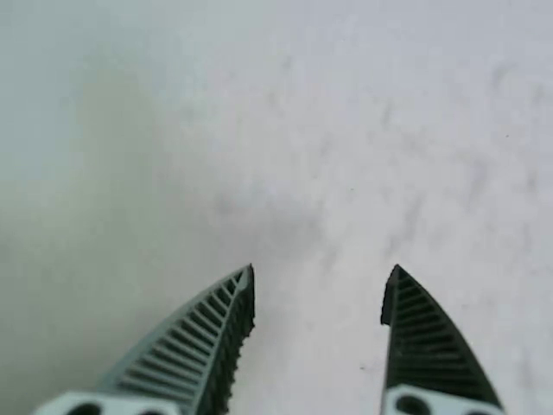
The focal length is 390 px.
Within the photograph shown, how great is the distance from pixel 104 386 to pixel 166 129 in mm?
136

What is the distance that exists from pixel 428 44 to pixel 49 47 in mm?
192

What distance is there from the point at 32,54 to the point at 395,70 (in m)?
0.187

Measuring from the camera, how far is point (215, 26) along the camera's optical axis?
19.9 cm

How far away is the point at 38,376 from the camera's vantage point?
17.1 cm

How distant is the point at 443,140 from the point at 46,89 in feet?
0.646

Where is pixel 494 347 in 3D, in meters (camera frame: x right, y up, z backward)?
(0.087, -0.056, -0.157)

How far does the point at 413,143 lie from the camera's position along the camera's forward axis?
0.177 m

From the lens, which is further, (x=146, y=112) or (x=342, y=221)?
(x=146, y=112)

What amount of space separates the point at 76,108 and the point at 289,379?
164 millimetres

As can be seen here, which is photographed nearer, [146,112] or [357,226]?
[357,226]

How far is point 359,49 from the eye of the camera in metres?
0.189

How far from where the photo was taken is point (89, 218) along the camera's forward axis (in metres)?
0.184

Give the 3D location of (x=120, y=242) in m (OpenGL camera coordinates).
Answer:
(-0.072, -0.016, -0.180)

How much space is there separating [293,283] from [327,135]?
0.070 m

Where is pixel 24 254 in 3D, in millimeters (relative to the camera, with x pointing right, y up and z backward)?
(-118, -22, -183)

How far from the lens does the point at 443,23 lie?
7.40 inches

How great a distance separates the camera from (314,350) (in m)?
0.163

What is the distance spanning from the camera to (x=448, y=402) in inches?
2.81

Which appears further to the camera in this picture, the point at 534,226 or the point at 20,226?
the point at 20,226

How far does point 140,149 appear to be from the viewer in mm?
189
